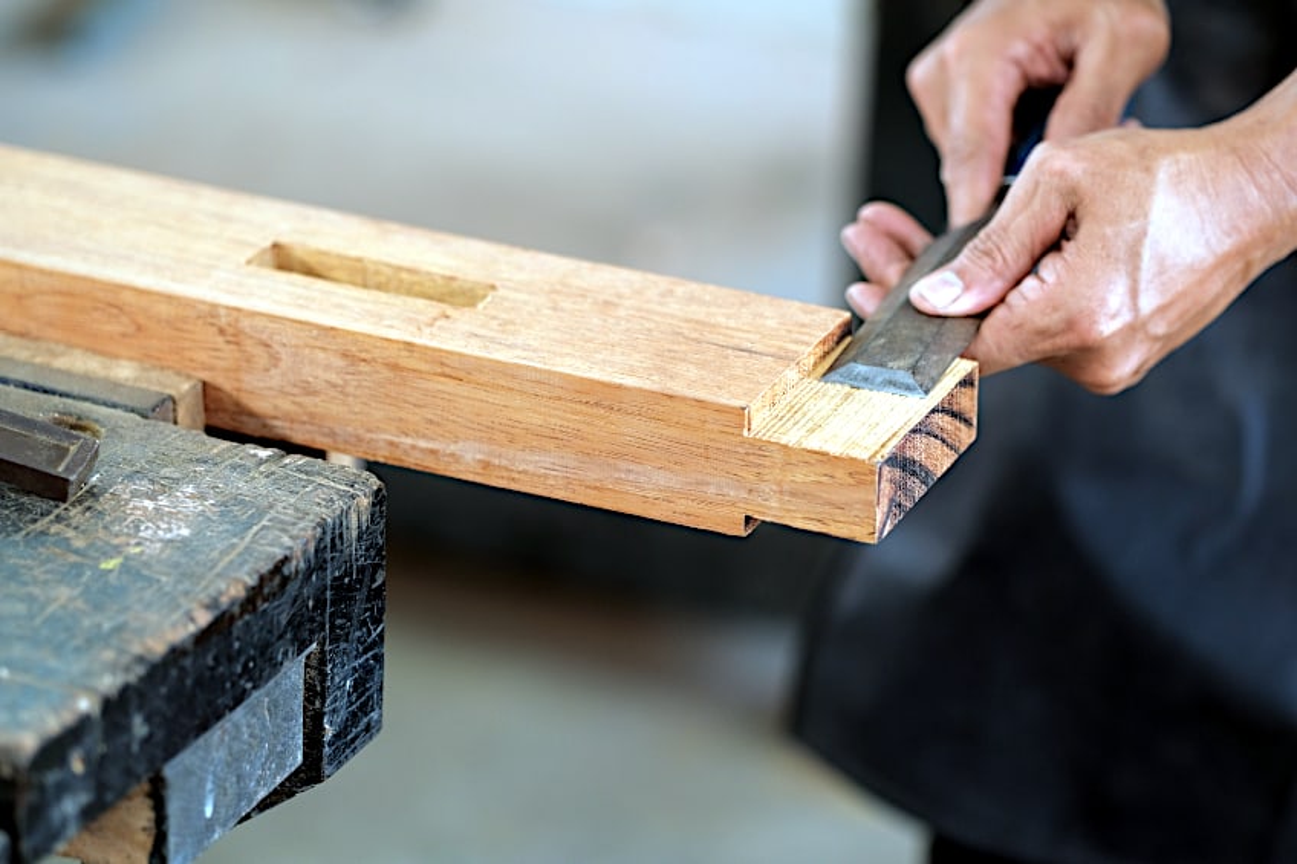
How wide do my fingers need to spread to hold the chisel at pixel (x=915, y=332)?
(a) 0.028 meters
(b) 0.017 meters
a
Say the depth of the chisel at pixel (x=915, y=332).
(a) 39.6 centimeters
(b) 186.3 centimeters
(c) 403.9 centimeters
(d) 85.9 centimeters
d
